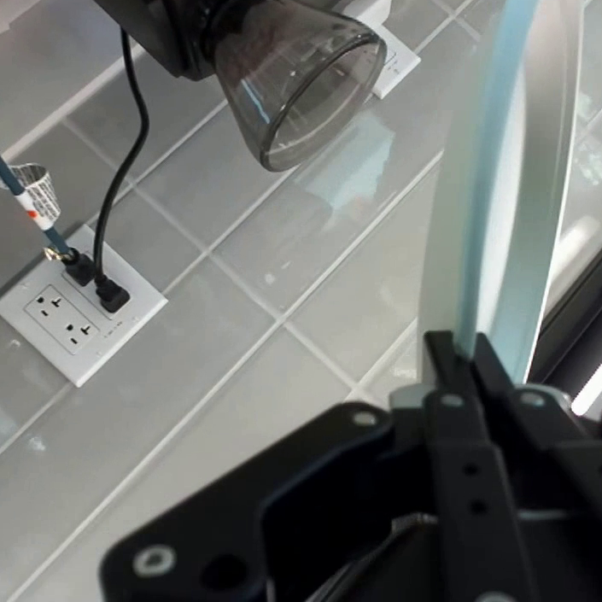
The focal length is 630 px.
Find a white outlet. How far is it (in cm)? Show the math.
Position in the image: (78, 334)
Endpoints: (36, 348), (123, 260)
Span in pixels = sqrt((123 - 36)**2 + (348 - 260)**2) = 124 px
True span ~ 11.6 cm
Distance = focal length * true span / span in pixels = 630 * 11.6 / 124 = 58.9 cm
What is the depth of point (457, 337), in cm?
15.6
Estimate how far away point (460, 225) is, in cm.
15.8
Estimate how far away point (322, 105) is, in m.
0.498
